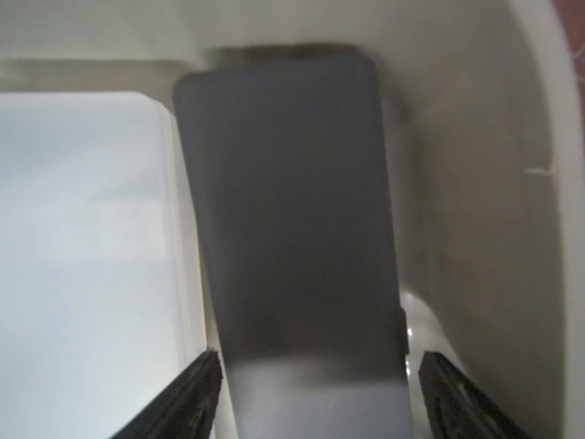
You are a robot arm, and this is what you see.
- Determine whether the gripper is lined up with the dark pencil case @ [292, 213] to a tolerance of 2 cm. Write 1 for yes and 0 for no.
- 0
- Estimate how far from the lens the dark pencil case @ [292, 213] is.
- 8.5 cm
